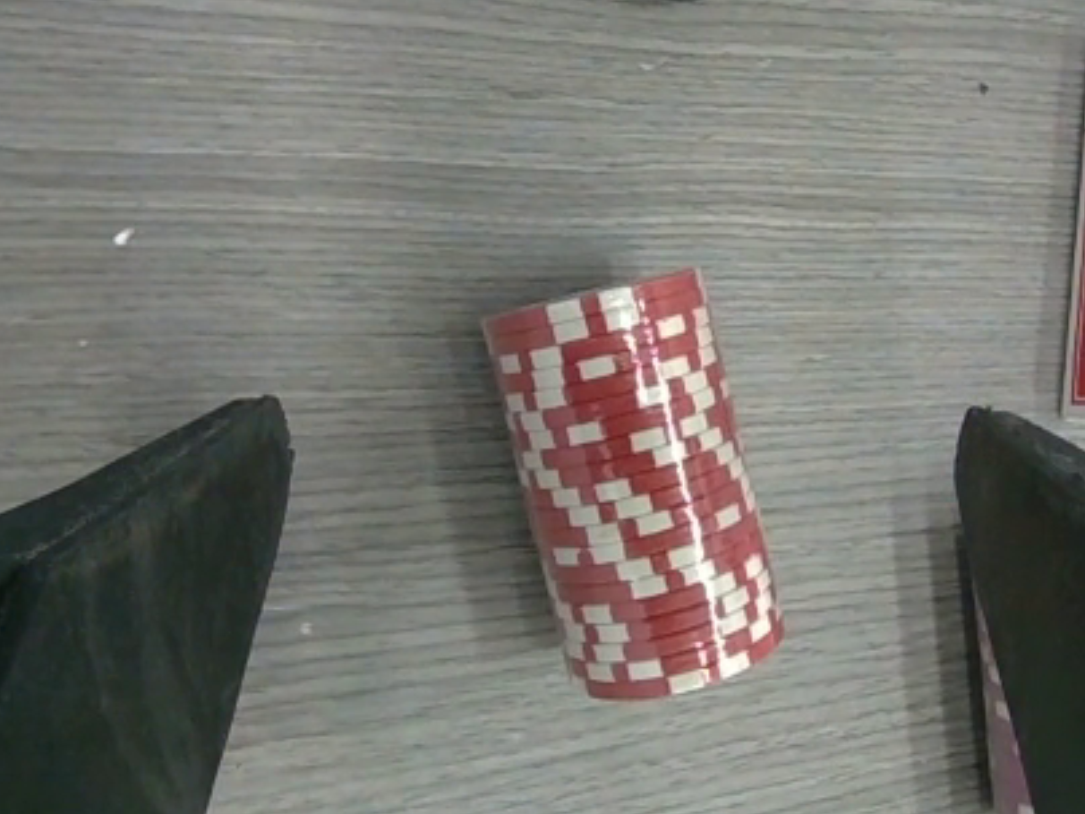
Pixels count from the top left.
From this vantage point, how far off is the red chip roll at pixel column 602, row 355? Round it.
Looks like 7in.

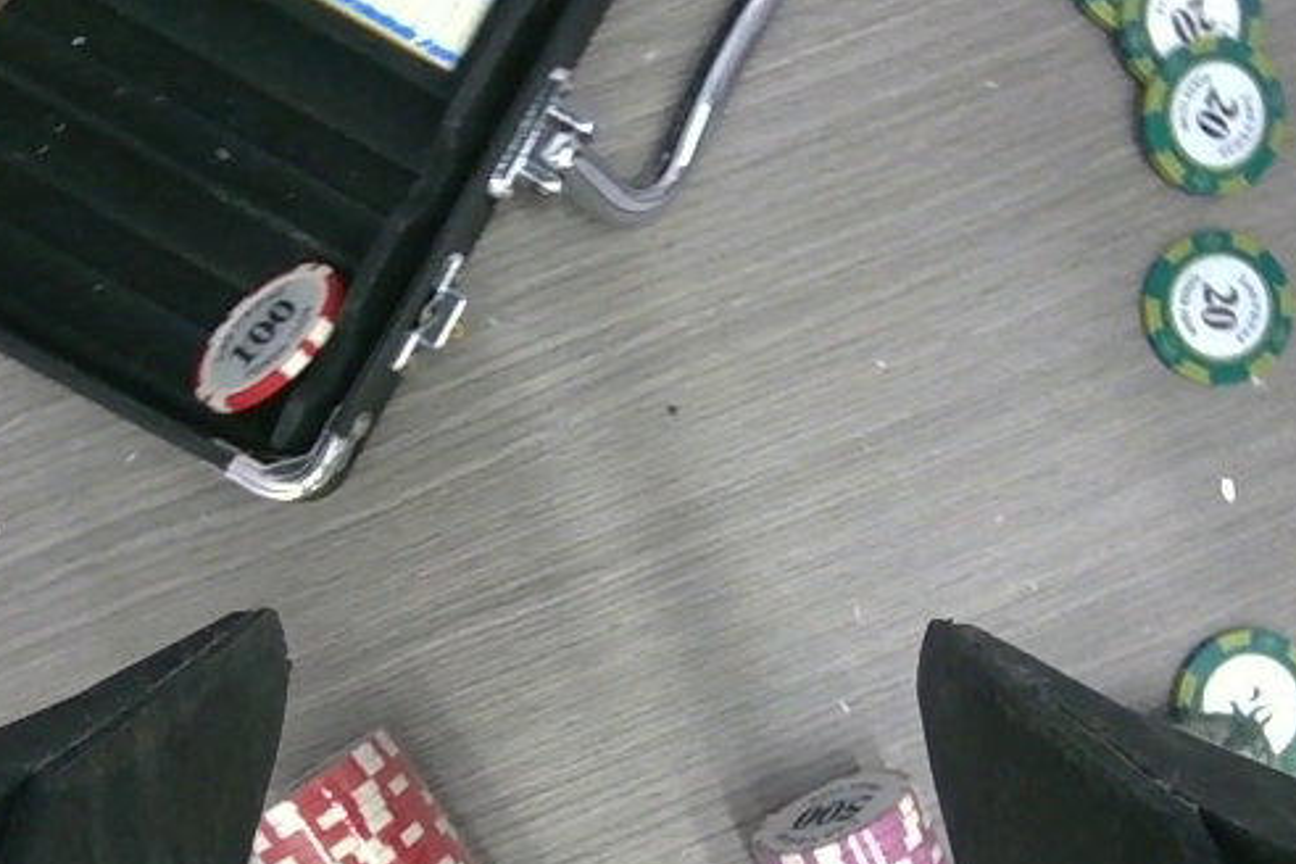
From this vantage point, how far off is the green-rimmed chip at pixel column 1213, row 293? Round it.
Looks like 11in.

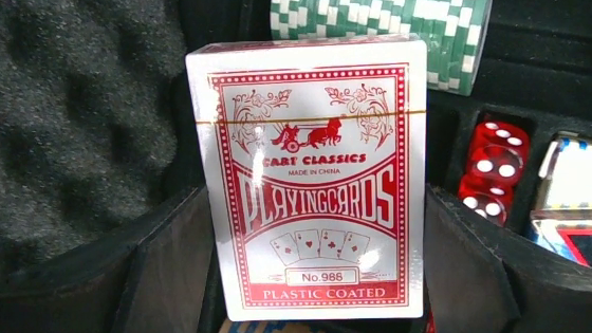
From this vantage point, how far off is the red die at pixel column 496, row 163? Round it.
Looks like 6in.

